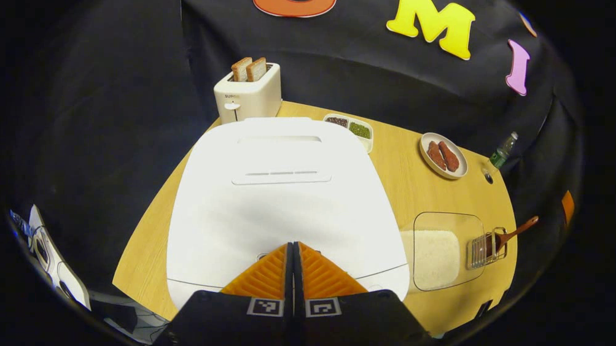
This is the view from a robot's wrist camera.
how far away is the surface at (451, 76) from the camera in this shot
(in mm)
473 mm
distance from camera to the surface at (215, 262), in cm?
13.1 cm
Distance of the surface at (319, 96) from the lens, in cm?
63.0 cm
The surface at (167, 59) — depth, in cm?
42.0 cm
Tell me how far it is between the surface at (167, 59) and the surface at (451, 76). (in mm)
993 mm
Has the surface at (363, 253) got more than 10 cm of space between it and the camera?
yes
